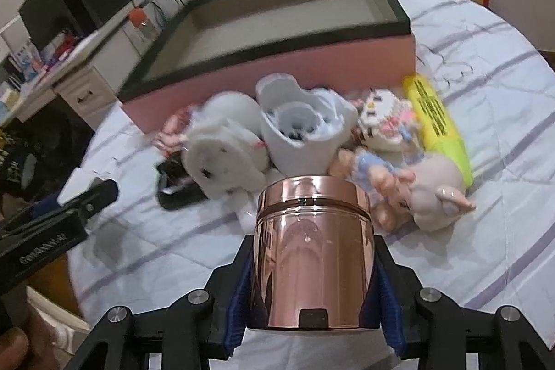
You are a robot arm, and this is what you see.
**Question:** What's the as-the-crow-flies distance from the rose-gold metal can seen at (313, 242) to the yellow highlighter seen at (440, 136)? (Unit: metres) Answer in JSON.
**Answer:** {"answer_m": 0.125}

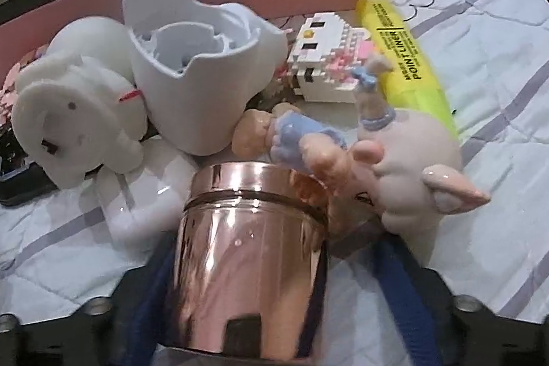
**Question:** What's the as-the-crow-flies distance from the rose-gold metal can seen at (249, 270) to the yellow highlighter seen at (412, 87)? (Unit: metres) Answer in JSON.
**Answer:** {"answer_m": 0.100}

